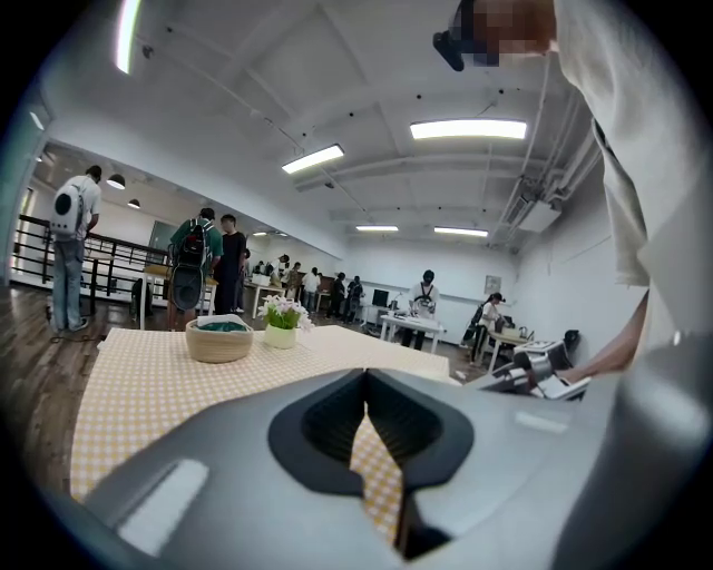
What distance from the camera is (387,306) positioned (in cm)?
450.0

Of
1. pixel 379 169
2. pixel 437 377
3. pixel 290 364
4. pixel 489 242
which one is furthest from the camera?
pixel 489 242

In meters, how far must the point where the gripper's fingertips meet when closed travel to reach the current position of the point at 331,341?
0.78

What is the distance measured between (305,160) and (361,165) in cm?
114.0

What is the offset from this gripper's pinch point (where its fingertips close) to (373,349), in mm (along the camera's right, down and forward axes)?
(65, 279, 737)

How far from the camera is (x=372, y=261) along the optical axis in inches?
214.36

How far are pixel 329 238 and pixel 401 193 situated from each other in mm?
2582

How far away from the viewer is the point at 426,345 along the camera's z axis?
387.1 cm

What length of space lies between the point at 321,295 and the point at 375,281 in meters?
1.84

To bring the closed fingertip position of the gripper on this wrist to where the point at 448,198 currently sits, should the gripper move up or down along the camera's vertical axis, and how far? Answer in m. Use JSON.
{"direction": "up", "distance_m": 1.927}

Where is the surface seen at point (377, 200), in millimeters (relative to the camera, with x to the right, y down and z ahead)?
(425, -2101, 3893)

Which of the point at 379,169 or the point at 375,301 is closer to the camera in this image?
the point at 379,169

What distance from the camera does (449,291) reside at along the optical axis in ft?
14.66

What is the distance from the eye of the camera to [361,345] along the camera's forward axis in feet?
2.87

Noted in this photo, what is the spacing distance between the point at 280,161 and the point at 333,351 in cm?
407.4

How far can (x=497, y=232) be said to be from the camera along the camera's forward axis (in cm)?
345.2

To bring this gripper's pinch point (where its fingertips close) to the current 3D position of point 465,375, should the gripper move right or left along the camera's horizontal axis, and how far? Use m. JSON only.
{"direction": "right", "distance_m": 1.700}

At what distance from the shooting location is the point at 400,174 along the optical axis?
262.1cm

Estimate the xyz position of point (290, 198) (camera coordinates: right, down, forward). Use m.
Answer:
(-1.681, -2.104, 3.632)

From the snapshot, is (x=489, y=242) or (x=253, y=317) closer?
(x=253, y=317)

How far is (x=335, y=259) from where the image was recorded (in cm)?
606.8

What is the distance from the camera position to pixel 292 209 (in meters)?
3.76

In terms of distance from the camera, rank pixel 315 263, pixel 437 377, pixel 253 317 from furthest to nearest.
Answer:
1. pixel 315 263
2. pixel 253 317
3. pixel 437 377

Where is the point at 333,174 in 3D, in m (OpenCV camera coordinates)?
(-0.545, -2.324, 3.107)

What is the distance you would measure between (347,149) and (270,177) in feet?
5.88

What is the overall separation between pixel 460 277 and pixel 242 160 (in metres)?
5.93
